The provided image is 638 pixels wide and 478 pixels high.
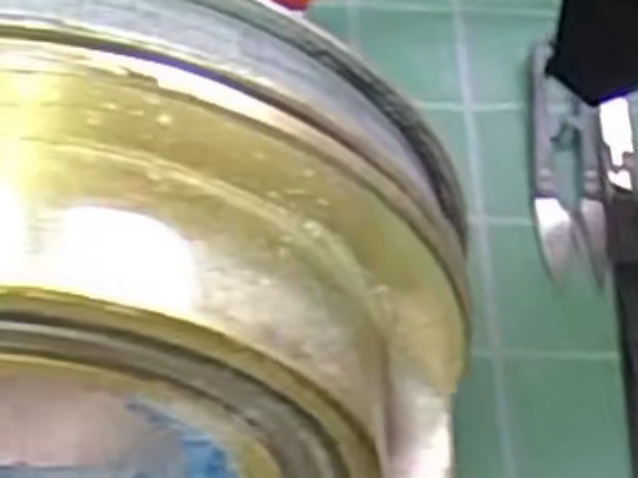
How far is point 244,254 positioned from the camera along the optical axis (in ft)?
0.46

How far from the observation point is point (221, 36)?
142 mm

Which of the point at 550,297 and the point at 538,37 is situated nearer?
the point at 550,297

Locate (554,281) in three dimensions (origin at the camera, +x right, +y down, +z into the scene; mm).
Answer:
(72, 13, 368)

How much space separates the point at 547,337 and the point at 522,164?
0.203 feet

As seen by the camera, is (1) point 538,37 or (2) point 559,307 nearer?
(2) point 559,307

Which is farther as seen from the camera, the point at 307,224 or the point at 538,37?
the point at 538,37

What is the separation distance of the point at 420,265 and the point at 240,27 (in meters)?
0.04

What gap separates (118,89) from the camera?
0.13 meters

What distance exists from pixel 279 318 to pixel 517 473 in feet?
0.66

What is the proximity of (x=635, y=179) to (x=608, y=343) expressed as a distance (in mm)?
61

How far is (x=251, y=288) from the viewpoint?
0.14 m

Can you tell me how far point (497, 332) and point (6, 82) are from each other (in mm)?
249

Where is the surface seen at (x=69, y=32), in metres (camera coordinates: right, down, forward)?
(-0.027, -0.022, 0.129)

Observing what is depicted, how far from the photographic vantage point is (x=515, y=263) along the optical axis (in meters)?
0.37

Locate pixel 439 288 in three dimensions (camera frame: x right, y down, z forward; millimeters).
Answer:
(16, 6, 159)

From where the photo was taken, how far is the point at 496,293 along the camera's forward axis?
366mm

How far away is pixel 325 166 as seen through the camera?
140mm

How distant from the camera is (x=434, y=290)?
0.16m

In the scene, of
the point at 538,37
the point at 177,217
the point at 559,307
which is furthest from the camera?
the point at 538,37

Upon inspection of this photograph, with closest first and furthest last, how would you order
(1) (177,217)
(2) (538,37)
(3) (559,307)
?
(1) (177,217), (3) (559,307), (2) (538,37)

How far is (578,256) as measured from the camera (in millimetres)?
371

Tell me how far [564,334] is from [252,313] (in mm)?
234
